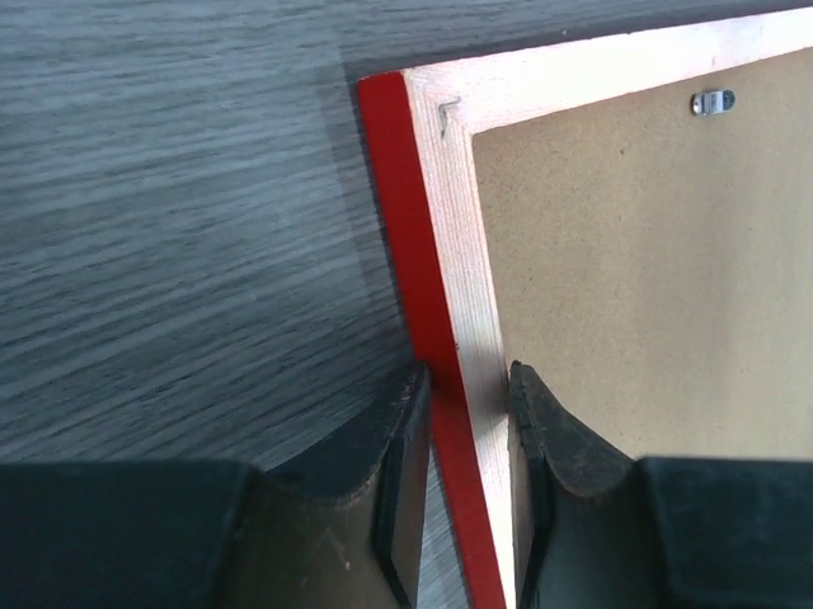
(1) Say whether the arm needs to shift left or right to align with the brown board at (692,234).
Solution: Right
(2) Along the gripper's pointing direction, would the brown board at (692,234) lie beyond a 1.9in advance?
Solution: Yes
